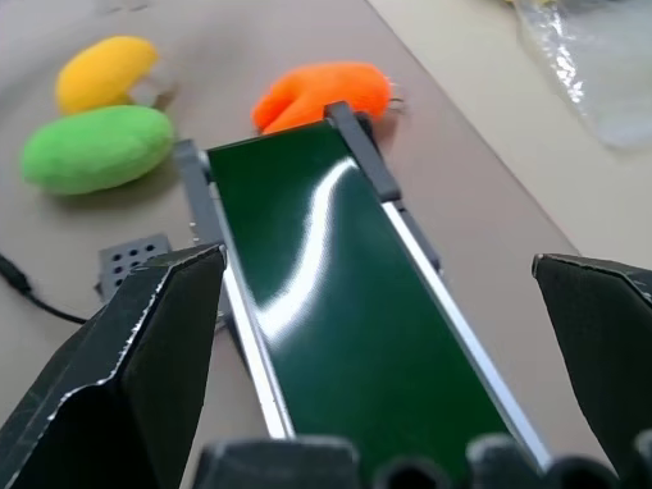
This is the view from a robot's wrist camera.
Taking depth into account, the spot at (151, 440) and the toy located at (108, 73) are 409 millimeters apart.
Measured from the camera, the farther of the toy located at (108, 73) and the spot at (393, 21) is the spot at (393, 21).
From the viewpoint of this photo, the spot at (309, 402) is 205 millimeters away.
